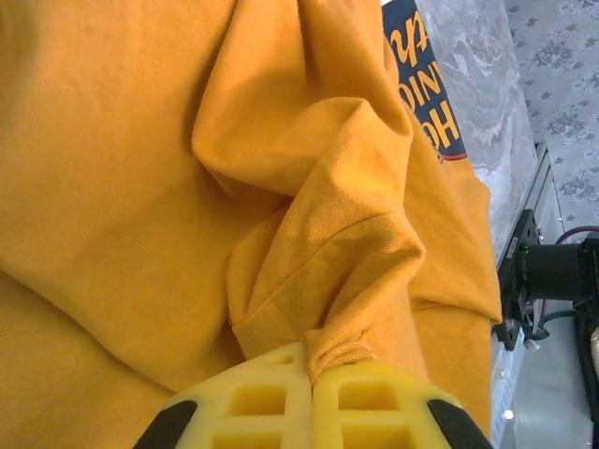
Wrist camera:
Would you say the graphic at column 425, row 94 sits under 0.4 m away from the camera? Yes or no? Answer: Yes.
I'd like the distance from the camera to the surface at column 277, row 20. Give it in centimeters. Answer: About 12.0 cm.
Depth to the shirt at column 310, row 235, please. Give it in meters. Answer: About 0.093 m.
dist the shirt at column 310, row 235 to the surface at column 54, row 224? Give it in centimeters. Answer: About 6.6 cm.
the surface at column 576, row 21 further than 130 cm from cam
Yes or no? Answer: No.
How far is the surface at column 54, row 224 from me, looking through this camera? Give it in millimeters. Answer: About 94 mm.
